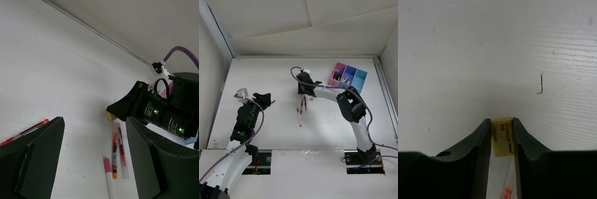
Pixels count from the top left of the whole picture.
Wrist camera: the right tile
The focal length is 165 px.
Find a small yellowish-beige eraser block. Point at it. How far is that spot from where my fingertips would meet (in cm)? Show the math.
Where the fingertips would meet: at (502, 121), depth ≈ 14.9 cm
Small yellowish-beige eraser block: at (503, 140), depth ≈ 14.1 cm
Ahead = object depth − fingertip depth = 14.1 − 14.9 = -0.8 cm
Right of the fingertips ≈ 0.0 cm
Down from the fingertips ≈ 1.5 cm
Straight-line distance = √(ahead² + right² + down²) = √((-0.8)² + 0.0² + 1.5²) = 1.7 cm
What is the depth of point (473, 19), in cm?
15.3
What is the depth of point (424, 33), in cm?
16.3
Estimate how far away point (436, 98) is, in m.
0.17
